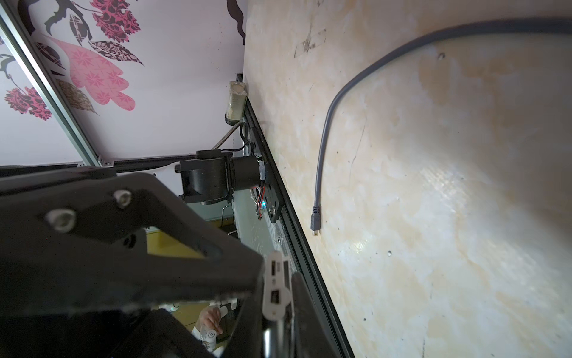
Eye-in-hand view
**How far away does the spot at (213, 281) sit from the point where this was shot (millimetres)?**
59 mm.

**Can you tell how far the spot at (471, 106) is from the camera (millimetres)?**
98 mm.

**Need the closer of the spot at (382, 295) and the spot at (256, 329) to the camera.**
The spot at (256, 329).

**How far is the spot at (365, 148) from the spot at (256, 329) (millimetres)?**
142 mm.

